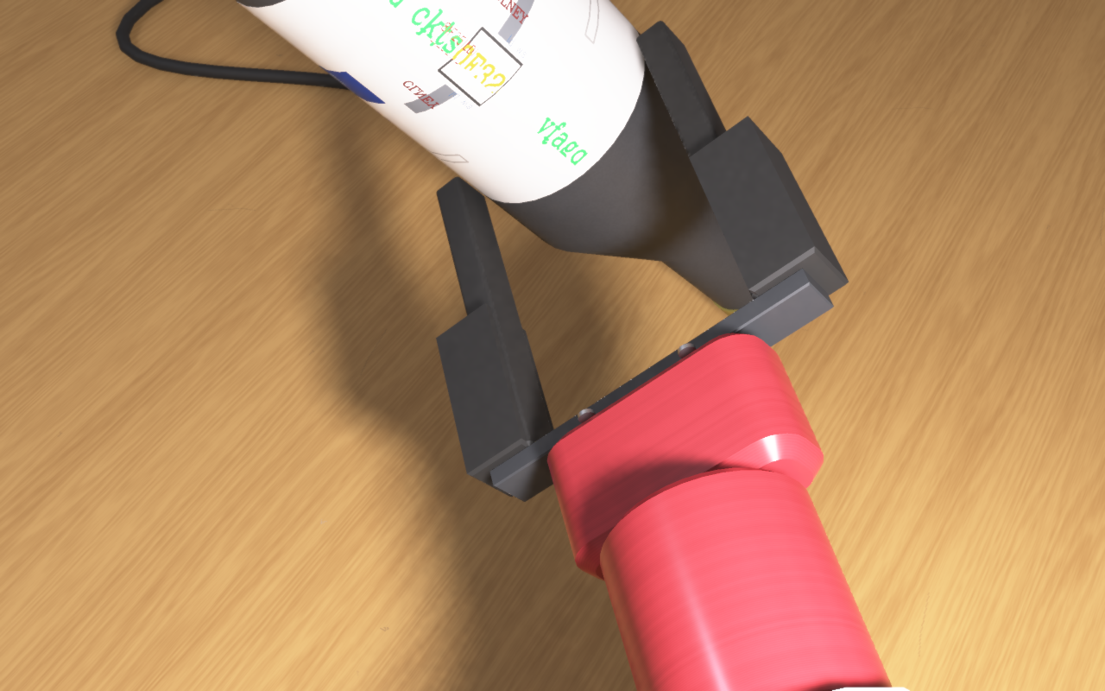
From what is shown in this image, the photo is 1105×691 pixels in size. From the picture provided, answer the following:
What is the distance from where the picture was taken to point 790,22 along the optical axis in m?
0.697

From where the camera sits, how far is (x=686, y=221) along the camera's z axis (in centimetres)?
45.1

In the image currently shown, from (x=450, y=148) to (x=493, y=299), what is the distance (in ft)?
0.161

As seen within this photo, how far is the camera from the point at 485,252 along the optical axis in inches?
16.30

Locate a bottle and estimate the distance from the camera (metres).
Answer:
[530,118], 0.384 metres

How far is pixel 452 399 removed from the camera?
384 millimetres

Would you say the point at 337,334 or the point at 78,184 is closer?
the point at 337,334

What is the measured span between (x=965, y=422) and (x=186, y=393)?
1.046 feet

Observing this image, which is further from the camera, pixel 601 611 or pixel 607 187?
pixel 601 611

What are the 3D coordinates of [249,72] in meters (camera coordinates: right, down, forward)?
(-0.155, -0.140, 0.646)

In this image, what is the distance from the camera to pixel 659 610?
11.33 inches

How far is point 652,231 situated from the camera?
438 mm

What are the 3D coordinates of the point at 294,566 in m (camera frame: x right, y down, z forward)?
(-0.095, 0.081, 0.465)

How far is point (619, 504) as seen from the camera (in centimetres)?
32.4

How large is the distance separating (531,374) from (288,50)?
1.154 ft

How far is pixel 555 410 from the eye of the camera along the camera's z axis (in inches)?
20.27

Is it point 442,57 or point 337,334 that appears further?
point 337,334

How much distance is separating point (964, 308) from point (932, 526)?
12.0 cm
